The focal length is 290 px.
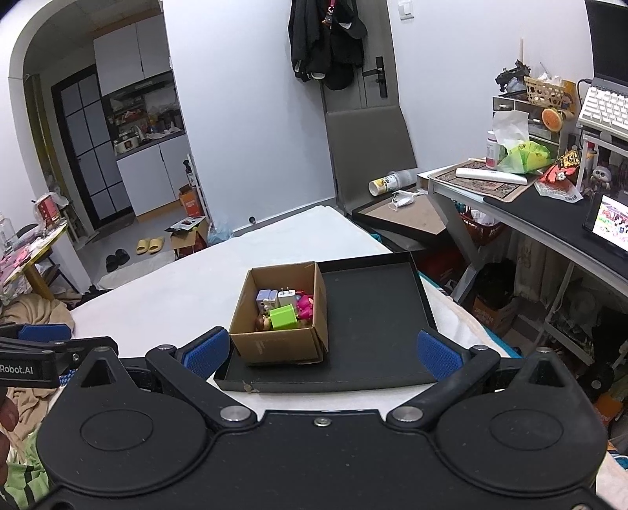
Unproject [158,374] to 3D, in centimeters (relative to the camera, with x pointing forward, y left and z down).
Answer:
(7.1, 4.7, 3.3)

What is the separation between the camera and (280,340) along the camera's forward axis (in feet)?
1.58

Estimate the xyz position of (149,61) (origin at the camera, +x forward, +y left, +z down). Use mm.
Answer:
(2057, 1741, -2032)

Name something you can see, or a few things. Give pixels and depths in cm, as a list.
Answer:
- white charger plug [286, 297]: 61.3 cm
- pink toy [304, 307]: 60.1 cm
- black tray [377, 314]: 60.7 cm
- green block [283, 317]: 56.6 cm
- cardboard box [275, 345]: 48.9 cm

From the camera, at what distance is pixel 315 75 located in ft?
4.49

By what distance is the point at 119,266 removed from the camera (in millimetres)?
1941

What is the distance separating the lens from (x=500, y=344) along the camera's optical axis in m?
0.48

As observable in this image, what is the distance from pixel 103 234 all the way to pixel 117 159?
91.5 cm

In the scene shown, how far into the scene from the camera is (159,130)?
2.50 metres

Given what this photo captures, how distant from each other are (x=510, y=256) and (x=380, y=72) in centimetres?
102.7

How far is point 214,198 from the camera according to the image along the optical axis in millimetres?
1802

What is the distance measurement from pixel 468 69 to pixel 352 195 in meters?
0.69

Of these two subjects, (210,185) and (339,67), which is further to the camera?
(210,185)

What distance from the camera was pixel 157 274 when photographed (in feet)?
2.93

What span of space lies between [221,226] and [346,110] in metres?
1.15

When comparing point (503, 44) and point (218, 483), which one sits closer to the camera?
point (218, 483)

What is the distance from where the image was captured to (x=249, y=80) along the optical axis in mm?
1537

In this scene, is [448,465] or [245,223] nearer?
[448,465]
